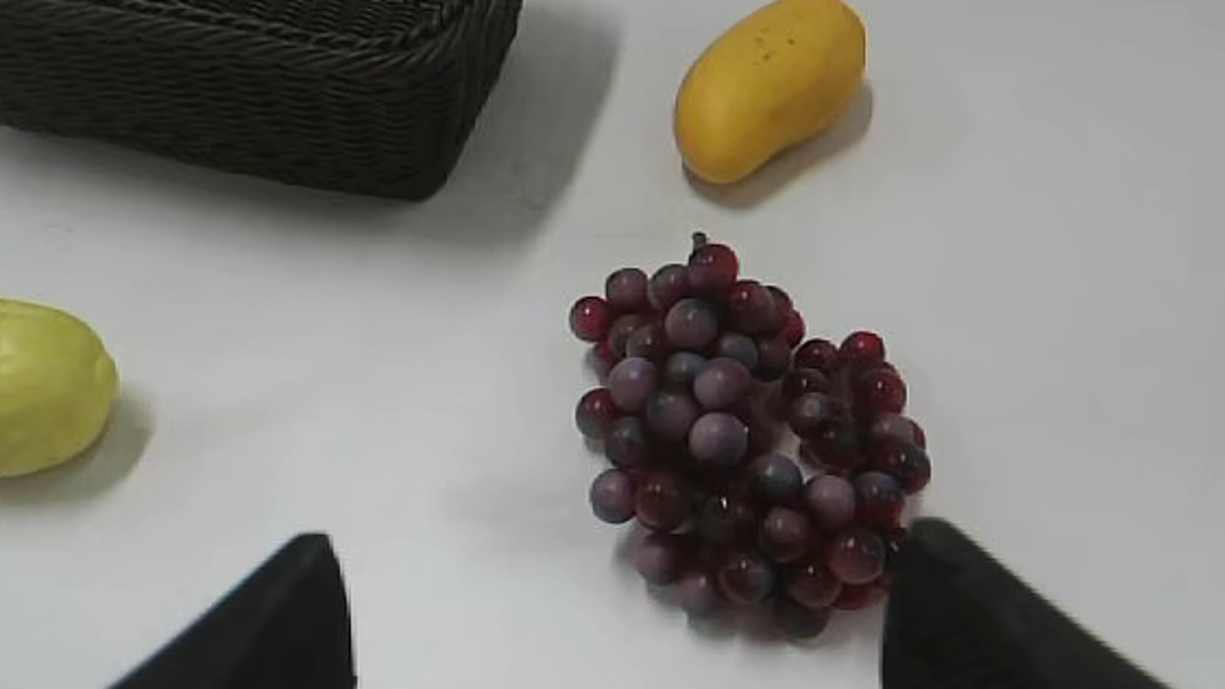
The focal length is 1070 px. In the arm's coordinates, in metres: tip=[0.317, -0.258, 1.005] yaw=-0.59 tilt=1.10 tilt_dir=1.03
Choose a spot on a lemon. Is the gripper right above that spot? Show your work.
Lemon: pixel (16, 387)
Spot straight below the gripper: below the image
Gap right in the image ≈ -0.231 m
Gap up in the image ≈ 0.193 m
Image right, in the arm's axes = (cos(yaw), sin(yaw)) = (cos(-0.59), sin(-0.59)) = (0.831, -0.556)
Image up, in the arm's axes = (-sin(yaw), cos(yaw)) = (0.556, 0.831)
Move = gap right × image right + gap up × image up = -0.231 × (0.831, -0.556) + 0.193 × (0.556, 0.831) = (-0.085, 0.289) m
Target = tip + move = (0.317, -0.258) + (-0.085, 0.289) = (0.232, 0.031) m
Distance to move = √((-0.085)² + 0.289²) = 0.301 m
Lined up (within 0.02 m)? 0.301 ≥ 0.02, so no
